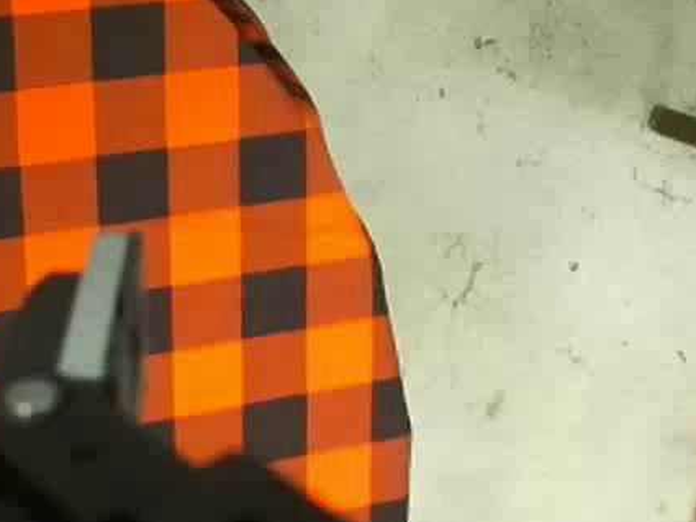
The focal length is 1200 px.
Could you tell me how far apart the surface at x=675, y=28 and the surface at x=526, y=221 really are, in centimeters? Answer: 32.3 centimeters
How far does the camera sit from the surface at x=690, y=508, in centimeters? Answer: 186.6 centimeters
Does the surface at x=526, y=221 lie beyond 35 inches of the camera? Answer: Yes
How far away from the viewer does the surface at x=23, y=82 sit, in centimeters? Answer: 61.0 centimeters
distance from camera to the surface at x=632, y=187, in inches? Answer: 65.6 inches
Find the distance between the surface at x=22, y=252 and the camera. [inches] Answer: 25.1 inches
